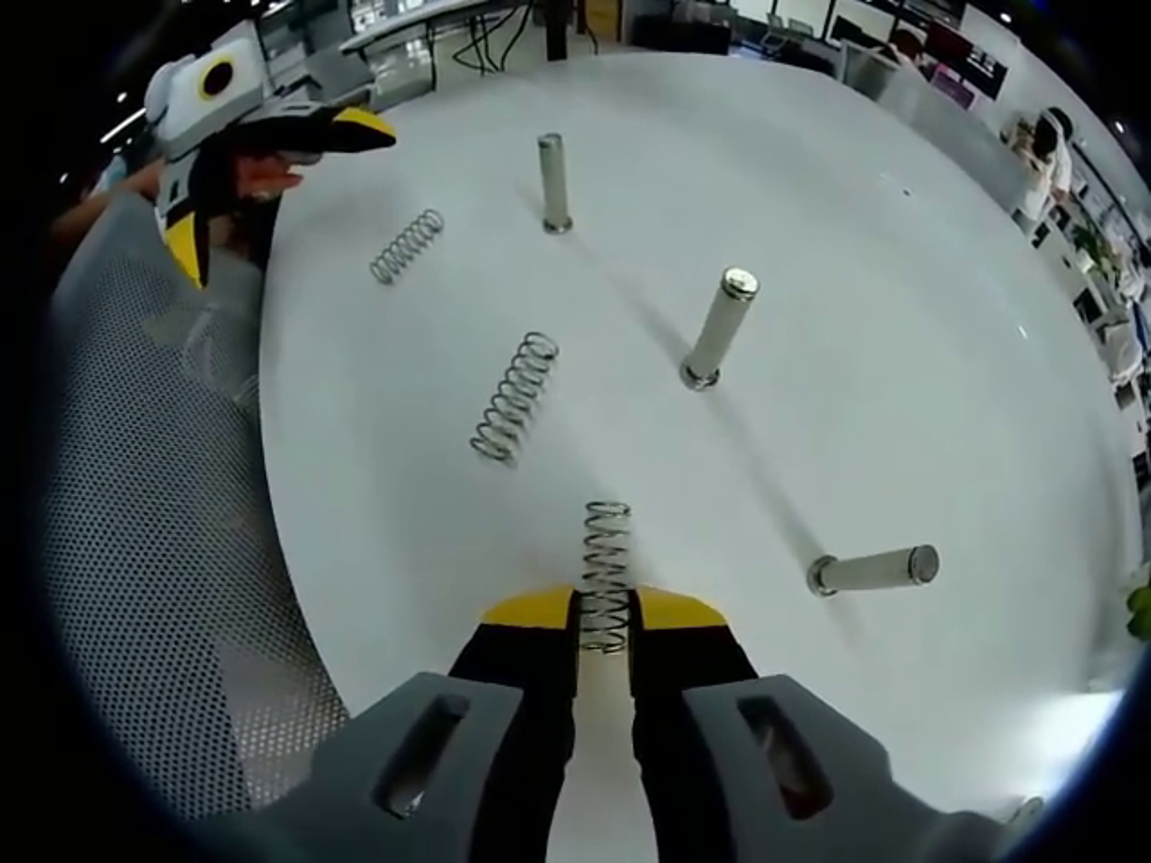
I'm curious, is the spring wider than 36 mm? Write 1 for yes and 0 for no. 0
To drag the pins across to the spring, does it go up or down in the image? down
